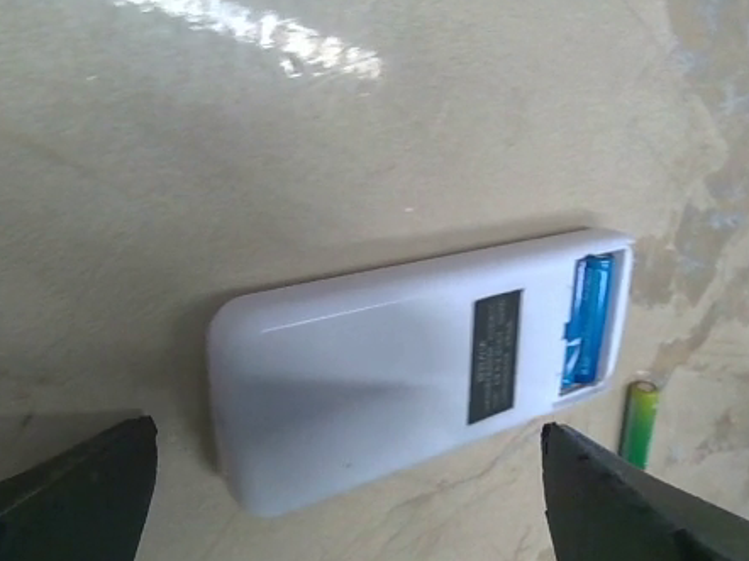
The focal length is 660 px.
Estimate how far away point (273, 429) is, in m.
0.148
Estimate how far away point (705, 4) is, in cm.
20.2
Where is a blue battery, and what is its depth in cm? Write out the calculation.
Pixel: (583, 333)
Edges: (576, 387), (595, 256)
Apparent span = sqrt((595 - 576)^2 + (387 - 256)^2) = 132 px
Actual span ≈ 4.1 cm
Distance from the camera = focal length * actual span / apparent span = 660 * 4.1 / 132 = 20.5 cm
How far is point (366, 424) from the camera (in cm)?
16.2
